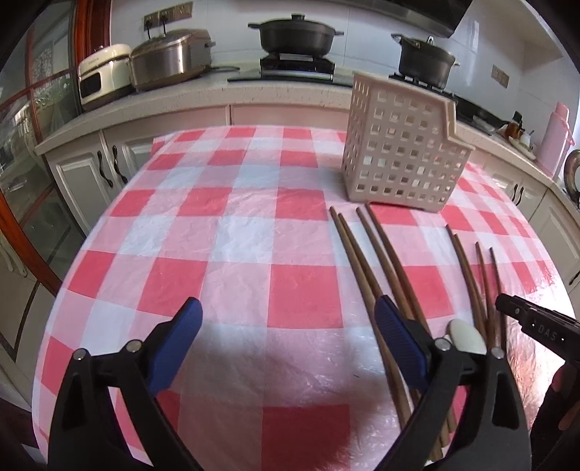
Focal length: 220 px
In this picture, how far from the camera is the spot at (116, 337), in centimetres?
12.9 centimetres.
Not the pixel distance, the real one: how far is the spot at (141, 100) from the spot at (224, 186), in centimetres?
40.1 centimetres.
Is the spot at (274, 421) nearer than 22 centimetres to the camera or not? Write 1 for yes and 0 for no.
1
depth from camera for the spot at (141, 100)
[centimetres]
37.6 centimetres.
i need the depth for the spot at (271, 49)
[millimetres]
479 millimetres.
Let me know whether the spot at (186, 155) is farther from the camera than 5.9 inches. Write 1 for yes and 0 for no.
1
